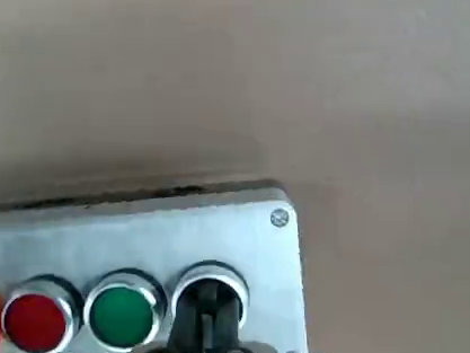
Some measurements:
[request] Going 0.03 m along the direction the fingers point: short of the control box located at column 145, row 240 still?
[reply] no
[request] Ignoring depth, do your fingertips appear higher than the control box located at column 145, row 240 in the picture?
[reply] No.
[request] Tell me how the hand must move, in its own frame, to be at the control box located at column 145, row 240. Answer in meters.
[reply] The gripper should go 0.026 m to the left, 0.024 m up and 0.015 m forward.
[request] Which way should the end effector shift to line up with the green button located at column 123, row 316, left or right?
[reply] Left, I think.
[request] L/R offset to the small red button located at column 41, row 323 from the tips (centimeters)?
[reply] About 6.4 cm to the left, I think.
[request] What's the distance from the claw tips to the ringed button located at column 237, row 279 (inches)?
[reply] Roughly 0.6 in.
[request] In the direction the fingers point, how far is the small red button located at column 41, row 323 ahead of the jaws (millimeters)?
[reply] 5 mm in the pointing direction.
